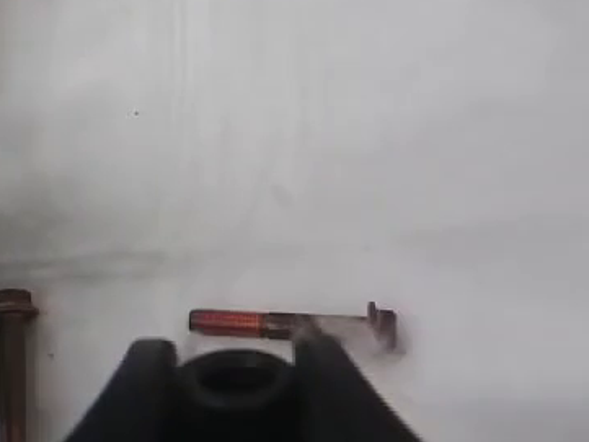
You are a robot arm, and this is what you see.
Q1. Less than 0.77 m between the lens and the surface at (80, 212)? (Y/N)
A1. Y

Q2. Tell me the distance from the viewpoint to the surface at (170, 38).
A2. Around 0.364 m.

Q3. Say the depth of the surface at (513, 137).
A3. 0.333 m.

Q4. Say how far the surface at (80, 212) is from the surface at (456, 13).
A4. Roughly 0.186 m.

